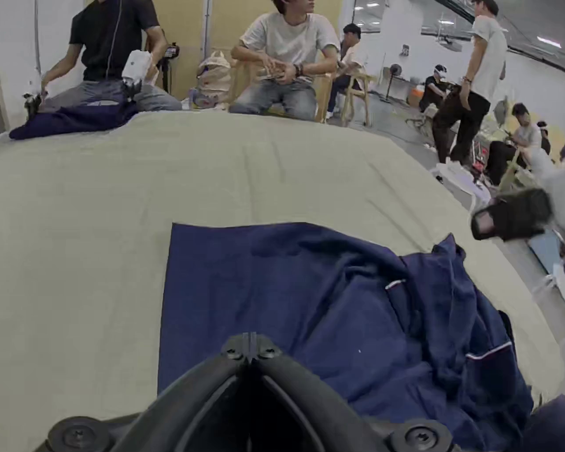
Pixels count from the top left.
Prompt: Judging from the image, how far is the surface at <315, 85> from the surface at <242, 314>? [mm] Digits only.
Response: 1419

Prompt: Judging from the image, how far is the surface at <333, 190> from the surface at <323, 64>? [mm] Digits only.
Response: 949

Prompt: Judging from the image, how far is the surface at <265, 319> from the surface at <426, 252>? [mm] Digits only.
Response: 360

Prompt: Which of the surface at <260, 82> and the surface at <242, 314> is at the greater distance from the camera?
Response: surface at <260, 82>

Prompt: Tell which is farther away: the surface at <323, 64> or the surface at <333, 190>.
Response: surface at <323, 64>

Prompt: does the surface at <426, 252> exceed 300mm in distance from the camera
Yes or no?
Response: yes

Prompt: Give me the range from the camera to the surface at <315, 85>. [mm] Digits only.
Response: 1325

